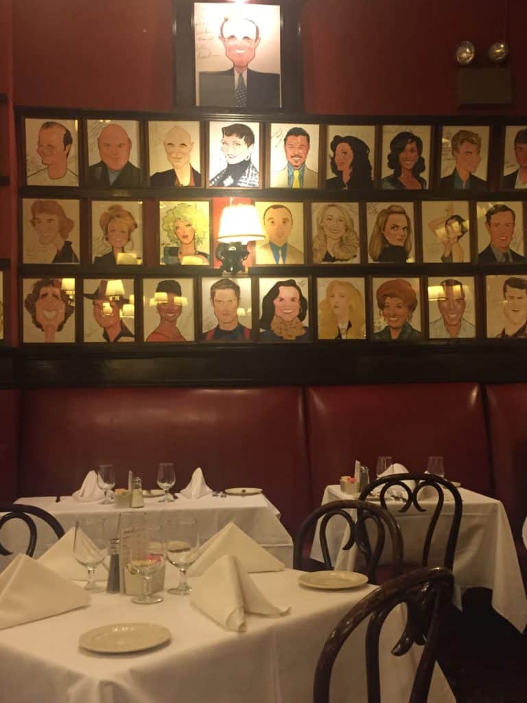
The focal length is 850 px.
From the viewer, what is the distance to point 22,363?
516 centimetres

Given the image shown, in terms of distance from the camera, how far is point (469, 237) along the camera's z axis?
563 centimetres

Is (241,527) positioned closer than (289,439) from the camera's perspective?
Yes

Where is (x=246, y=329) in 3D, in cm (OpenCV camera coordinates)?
(-11, -14, 537)

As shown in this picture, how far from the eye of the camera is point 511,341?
18.2ft

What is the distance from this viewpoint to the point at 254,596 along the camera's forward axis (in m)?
1.97

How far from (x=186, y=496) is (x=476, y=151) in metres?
3.06

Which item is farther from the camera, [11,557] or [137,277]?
[137,277]

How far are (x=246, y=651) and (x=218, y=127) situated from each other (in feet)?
13.5

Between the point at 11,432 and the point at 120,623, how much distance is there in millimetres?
3241

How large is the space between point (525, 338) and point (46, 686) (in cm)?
450

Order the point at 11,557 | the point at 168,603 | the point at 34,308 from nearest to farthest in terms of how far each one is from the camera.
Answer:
1. the point at 168,603
2. the point at 11,557
3. the point at 34,308

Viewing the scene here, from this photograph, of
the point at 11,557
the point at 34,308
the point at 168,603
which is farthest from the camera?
the point at 34,308

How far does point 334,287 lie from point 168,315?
3.55 feet

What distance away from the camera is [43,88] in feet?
17.3

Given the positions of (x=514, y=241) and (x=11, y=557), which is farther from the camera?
(x=514, y=241)

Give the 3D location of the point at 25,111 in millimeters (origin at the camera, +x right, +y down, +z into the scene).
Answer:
(-1469, -1482, 5223)

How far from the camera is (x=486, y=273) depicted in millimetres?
5609

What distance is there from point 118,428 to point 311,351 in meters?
1.30

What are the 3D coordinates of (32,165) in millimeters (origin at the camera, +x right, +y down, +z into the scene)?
(-1430, -1149, 5234)

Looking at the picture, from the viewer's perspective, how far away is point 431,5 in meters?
5.64

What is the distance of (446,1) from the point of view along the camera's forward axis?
566 centimetres

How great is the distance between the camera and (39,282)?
5203 millimetres
